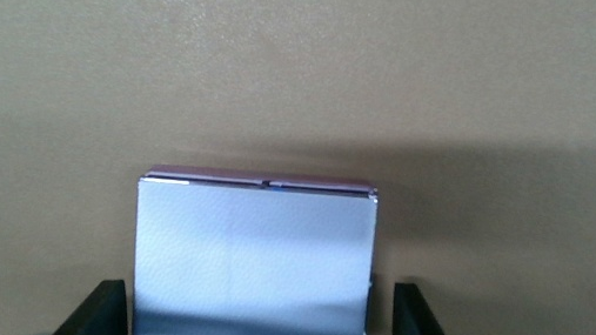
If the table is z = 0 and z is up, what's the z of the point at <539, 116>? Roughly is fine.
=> 0 mm.
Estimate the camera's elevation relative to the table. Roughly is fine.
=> 151 mm.
